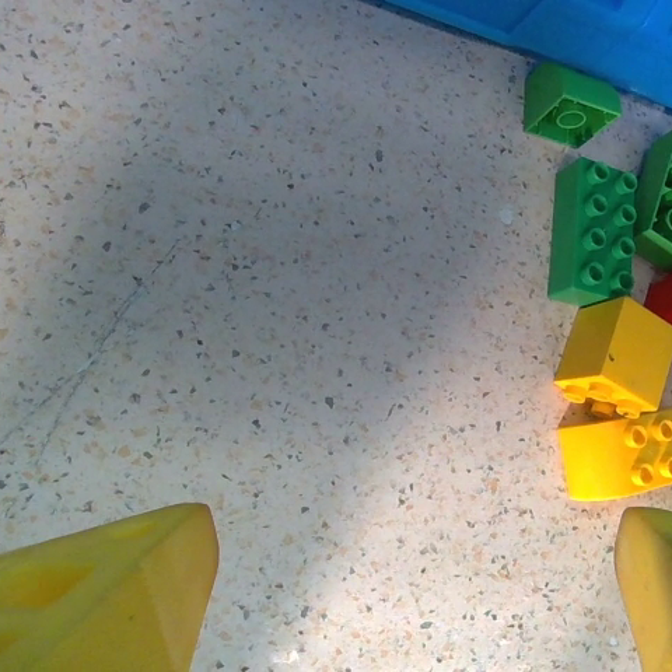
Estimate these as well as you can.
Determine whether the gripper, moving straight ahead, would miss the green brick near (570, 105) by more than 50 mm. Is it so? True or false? True
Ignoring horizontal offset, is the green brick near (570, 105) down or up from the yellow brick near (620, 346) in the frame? up
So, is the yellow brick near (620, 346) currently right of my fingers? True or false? True
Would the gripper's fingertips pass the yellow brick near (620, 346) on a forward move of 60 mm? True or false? False
